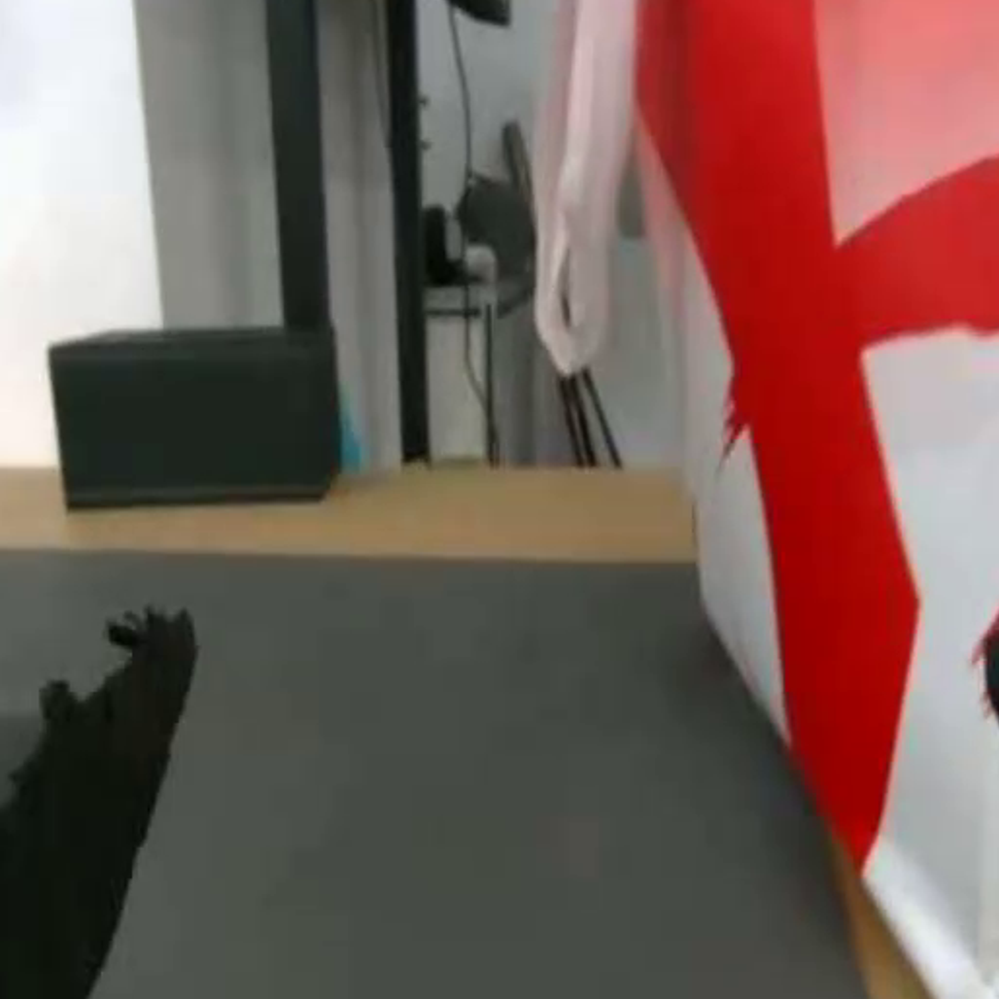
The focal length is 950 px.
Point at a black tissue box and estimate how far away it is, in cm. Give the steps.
Location: (172, 414)
Endpoints: (57, 422), (337, 410)
Apparent span = √((337 - 57)² + (422 - 410)²) = 280 px
Actual span ≈ 21.1 cm
Depth = focal length · actual span / apparent span = 950 · 21.1 / 280 = 71.6 cm
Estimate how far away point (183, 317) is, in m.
0.90
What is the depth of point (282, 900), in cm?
29.9
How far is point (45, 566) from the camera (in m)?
0.61
